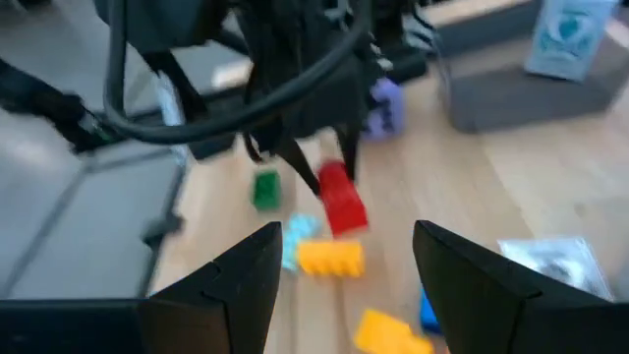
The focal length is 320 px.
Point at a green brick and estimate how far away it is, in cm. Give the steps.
Location: (267, 188)
Edge pixels: (266, 171), (266, 210)
Size in pixels = 210 − 171 = 39 px
Actual size ≈ 5.2 cm
Distance = focal length × actual size ÷ size in pixels = 320 × 5.2 ÷ 39 = 42.7 cm
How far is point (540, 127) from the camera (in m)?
0.373
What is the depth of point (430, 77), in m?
0.494
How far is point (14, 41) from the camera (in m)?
5.108
